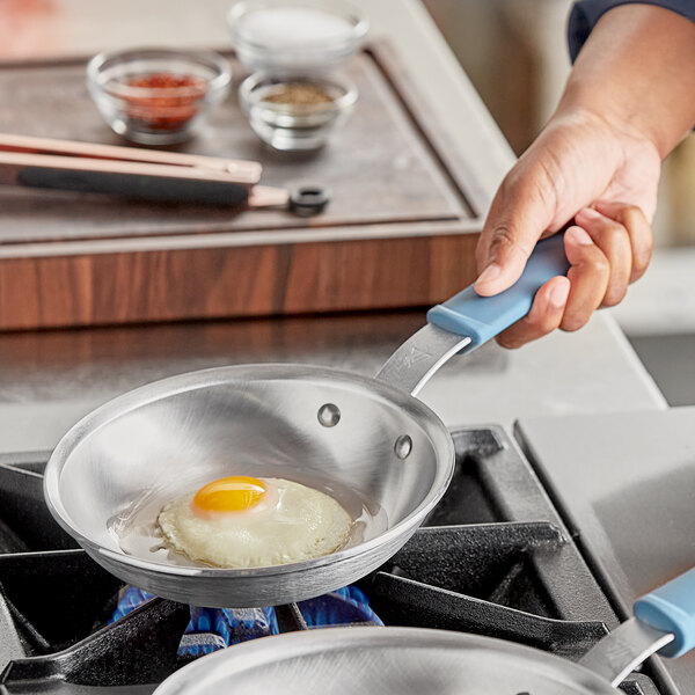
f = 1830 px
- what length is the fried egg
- 0.082 metres
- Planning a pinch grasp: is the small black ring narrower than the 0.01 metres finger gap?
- No
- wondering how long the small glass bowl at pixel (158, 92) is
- 0.089 metres
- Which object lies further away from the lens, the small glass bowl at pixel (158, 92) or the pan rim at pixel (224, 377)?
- The small glass bowl
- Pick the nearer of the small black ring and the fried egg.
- The fried egg
